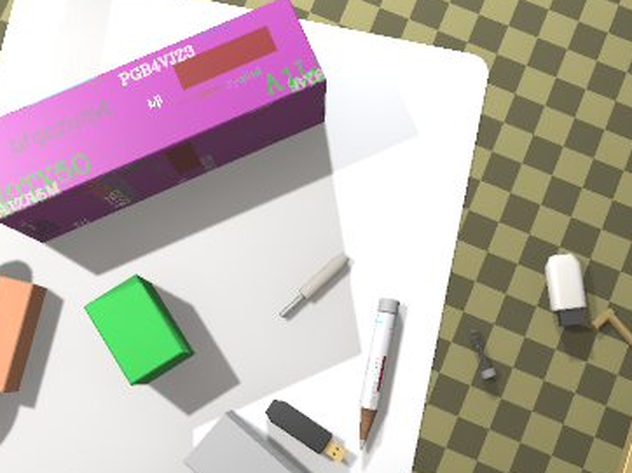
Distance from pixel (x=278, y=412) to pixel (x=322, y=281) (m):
0.081
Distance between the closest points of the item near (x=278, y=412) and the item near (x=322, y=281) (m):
0.048
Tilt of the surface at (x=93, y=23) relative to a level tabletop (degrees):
0
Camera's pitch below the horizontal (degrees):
81
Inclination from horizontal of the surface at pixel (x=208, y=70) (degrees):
0
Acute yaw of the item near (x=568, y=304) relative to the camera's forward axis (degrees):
7
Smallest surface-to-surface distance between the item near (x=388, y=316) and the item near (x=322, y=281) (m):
0.028
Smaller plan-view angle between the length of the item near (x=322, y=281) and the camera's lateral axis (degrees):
43
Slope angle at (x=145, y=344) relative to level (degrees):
0
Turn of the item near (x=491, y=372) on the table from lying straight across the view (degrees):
70
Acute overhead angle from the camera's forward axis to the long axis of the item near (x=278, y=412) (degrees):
56
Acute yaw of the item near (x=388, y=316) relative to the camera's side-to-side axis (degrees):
79
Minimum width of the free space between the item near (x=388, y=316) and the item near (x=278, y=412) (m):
0.007
